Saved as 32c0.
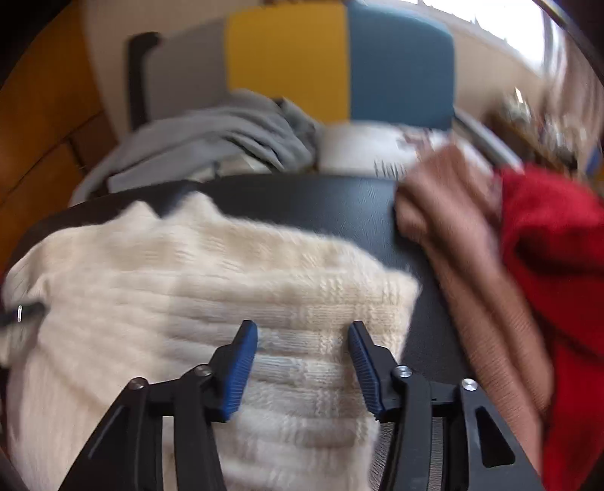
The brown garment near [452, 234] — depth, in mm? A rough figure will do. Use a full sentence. The image puts the brown garment near [452, 234] at a depth of 168mm.
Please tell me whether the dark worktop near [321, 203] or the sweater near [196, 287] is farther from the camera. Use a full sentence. Depth comparison of the dark worktop near [321, 203] and the sweater near [196, 287]: the farther is the dark worktop.
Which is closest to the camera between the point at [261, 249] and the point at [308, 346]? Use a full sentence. The nearer to the camera, of the point at [261, 249] and the point at [308, 346], is the point at [308, 346].
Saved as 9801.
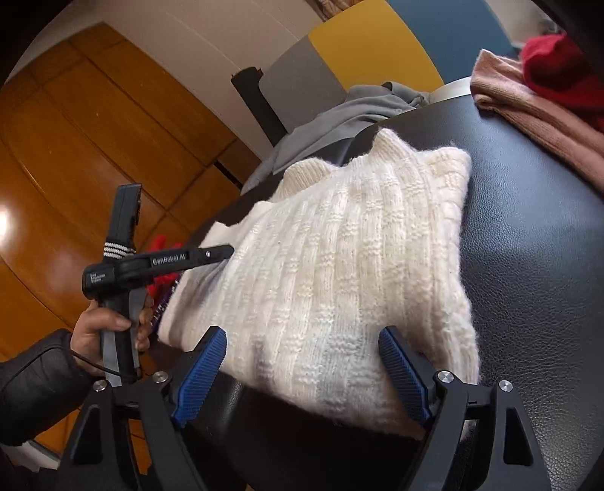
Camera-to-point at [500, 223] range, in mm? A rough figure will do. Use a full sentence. In camera coordinates, the point at [500, 223] has a depth of 122mm.
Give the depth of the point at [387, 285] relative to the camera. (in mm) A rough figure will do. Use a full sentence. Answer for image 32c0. The point at [387, 285] appears at a camera distance of 129mm.
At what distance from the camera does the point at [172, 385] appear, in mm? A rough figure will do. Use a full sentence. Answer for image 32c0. Relative to the camera, the point at [172, 385] sits at a depth of 69mm.
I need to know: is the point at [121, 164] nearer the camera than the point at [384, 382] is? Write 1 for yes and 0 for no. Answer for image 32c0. 0
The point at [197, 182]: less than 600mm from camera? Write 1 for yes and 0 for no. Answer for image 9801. 0
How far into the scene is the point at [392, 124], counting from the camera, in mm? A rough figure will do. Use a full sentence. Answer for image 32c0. The point at [392, 124] is at a depth of 609mm.
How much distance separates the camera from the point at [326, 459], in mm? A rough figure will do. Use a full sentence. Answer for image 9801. From the lens, the point at [326, 459] is about 108mm away.
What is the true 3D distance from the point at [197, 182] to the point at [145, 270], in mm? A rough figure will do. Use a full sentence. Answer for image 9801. From the point at [197, 182] to the point at [145, 270] it is 1248mm.
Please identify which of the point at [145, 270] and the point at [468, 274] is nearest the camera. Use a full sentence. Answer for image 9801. Of the point at [145, 270] and the point at [468, 274], the lower depth value goes to the point at [468, 274].
